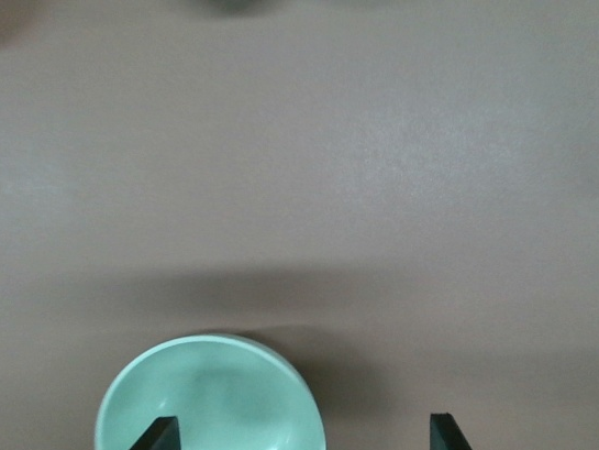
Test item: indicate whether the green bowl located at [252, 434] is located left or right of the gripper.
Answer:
left
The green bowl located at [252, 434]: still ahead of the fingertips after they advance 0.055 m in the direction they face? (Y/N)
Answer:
Y
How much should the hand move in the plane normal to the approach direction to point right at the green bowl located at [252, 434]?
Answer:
left by 0.045 m, down by 0.071 m
